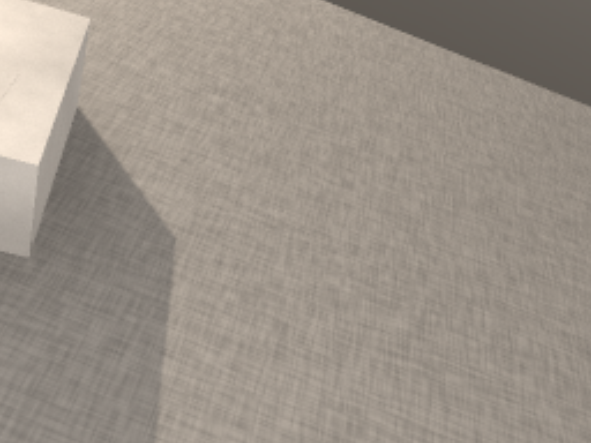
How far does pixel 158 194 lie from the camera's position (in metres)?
0.259

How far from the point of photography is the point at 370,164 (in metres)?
0.338

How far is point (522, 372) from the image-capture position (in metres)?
0.264

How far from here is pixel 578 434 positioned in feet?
0.817

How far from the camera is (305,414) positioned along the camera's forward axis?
0.673ft

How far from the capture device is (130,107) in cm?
29.8

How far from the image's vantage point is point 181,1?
0.399 metres
